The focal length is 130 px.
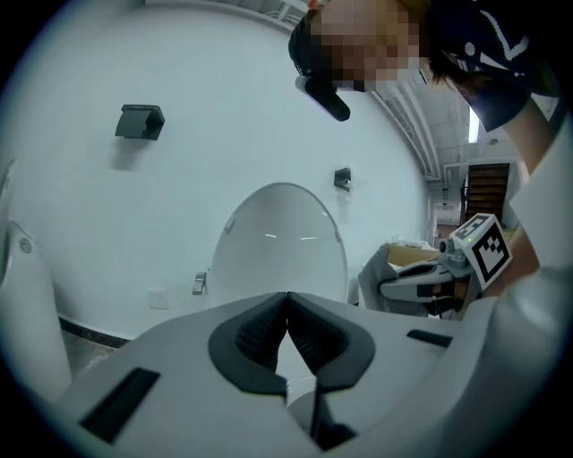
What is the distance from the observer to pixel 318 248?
0.350m

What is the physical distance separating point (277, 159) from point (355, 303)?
49.56 inches

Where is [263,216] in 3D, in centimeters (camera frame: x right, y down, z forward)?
(-5.2, -2.5, 30.3)

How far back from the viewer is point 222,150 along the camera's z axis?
0.509 m

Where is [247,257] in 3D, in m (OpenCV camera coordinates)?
(-0.082, 0.063, 0.273)

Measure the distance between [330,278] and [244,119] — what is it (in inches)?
30.09

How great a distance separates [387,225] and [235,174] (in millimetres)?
1427

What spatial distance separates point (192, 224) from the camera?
0.470 metres

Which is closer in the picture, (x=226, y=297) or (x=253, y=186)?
(x=226, y=297)

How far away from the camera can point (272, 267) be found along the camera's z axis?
11.62 inches

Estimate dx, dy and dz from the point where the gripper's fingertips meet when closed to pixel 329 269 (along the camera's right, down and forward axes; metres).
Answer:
(0.110, 0.063, 0.240)

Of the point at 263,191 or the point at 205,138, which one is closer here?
the point at 263,191

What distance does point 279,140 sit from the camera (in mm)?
631

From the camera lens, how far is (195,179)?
0.468 meters

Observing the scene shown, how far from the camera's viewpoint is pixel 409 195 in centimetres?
157.6

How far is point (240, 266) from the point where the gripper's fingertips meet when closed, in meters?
0.186

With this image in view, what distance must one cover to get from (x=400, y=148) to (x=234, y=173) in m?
2.268

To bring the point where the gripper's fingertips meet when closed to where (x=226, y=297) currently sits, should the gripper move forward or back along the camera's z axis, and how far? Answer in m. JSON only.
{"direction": "forward", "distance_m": 0.126}

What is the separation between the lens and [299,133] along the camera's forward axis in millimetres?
682

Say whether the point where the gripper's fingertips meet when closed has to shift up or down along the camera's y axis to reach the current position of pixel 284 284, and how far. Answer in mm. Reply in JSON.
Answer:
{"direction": "down", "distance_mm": 82}

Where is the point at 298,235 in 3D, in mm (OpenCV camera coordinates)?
(29, 22, 335)

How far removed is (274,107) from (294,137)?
0.206 metres

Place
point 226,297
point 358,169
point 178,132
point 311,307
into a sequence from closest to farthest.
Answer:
point 311,307
point 226,297
point 178,132
point 358,169

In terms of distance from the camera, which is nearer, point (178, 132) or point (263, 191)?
point (263, 191)

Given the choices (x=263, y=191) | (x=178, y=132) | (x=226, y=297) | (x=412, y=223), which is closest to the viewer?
(x=226, y=297)

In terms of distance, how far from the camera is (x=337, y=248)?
37.0 cm

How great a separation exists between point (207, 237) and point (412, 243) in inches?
65.71
